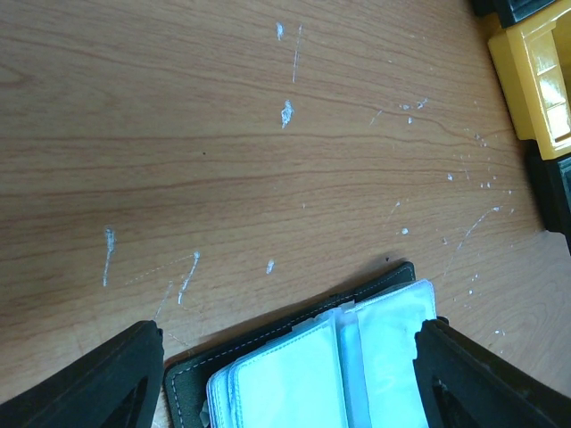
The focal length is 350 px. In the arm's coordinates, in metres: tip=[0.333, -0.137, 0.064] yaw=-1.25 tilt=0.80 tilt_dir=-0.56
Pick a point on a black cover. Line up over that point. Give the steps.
Black cover: pixel (187, 376)
Where the gripper would land: (203, 308)
Gap right in the picture ≈ -0.008 m
Gap up in the picture ≈ -0.024 m
Picture right, in the arm's axes = (cos(yaw), sin(yaw)) = (cos(-1.25), sin(-1.25)) = (0.315, -0.949)
Picture up, in the arm's axes = (-sin(yaw), cos(yaw)) = (0.949, 0.315)
Move = gap right · picture right + gap up · picture up = -0.008 · (0.315, -0.949) + (-0.024) · (0.949, 0.315) = (-0.025, 0.000) m
New position = tip + move = (0.333, -0.137) + (-0.025, 0.000) = (0.308, -0.137) m
Length of the move = √((-0.025)² + 0.000²) = 0.025 m
Already lined up (within 0.02 m)? 0.025 ≥ 0.02, so no
